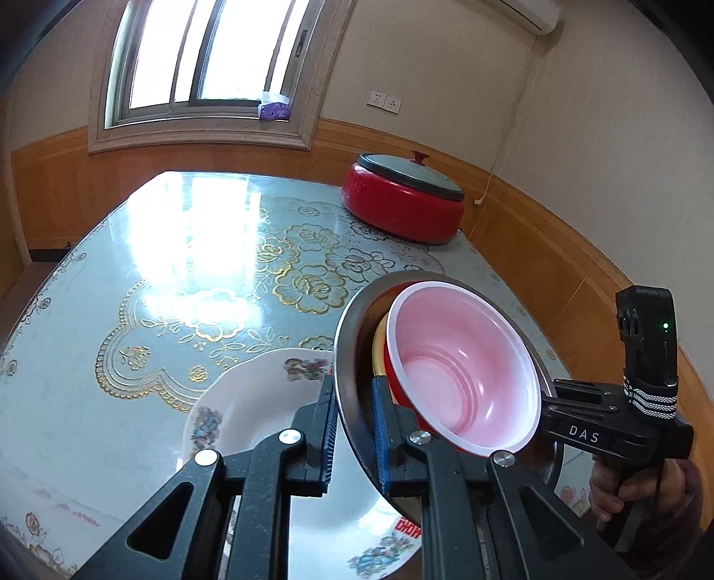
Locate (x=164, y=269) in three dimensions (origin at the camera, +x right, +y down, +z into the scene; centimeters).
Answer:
(-29.0, -6.4, 34.1)

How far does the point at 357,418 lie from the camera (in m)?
0.106

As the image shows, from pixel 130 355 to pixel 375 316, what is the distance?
0.278 metres

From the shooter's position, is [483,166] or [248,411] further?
[483,166]

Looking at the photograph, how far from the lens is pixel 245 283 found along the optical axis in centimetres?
36.8

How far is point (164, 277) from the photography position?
0.330 m

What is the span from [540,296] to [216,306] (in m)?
1.397

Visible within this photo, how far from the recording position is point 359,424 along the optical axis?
4.13 inches

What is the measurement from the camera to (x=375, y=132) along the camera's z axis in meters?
1.205

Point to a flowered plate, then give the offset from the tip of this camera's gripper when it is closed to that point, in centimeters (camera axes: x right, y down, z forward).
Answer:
(263,401), offset (-7.6, 4.1, 8.2)

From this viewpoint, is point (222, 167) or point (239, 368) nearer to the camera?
point (239, 368)

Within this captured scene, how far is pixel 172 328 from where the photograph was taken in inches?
10.85

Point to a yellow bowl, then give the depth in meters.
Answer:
(379, 352), 0.132 meters

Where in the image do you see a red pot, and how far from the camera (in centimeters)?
(402,209), 57.4 centimeters

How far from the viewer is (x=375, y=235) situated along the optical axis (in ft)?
1.963

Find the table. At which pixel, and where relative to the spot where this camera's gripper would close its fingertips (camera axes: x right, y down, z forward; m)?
[134,290], offset (-0.311, -0.064, 0.163)

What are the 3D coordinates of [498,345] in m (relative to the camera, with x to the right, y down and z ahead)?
(0.105, 0.026, 0.181)

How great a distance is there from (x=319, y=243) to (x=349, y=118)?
3.460 feet

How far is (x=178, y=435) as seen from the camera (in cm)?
19.4

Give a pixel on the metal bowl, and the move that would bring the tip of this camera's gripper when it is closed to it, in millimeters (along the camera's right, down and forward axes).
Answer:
[346, 339], offset (-4, -21, 0)

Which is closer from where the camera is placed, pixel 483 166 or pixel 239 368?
pixel 239 368

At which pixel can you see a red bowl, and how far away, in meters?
[460,361], 0.190 meters

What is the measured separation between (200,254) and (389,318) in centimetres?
37.9
